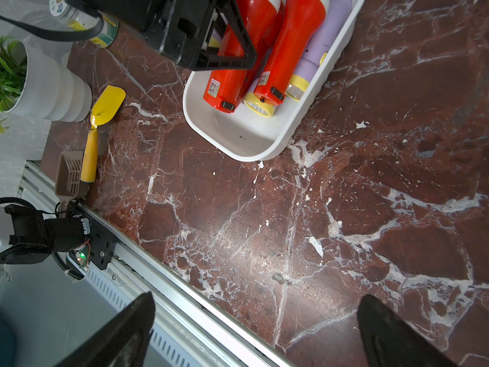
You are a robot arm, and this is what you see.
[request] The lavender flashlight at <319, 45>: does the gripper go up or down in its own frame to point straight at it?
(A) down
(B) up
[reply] (B) up
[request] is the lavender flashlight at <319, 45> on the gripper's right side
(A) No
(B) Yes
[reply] (B) Yes
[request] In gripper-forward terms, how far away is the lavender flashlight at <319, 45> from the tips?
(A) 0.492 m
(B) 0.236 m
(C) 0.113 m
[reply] (B) 0.236 m
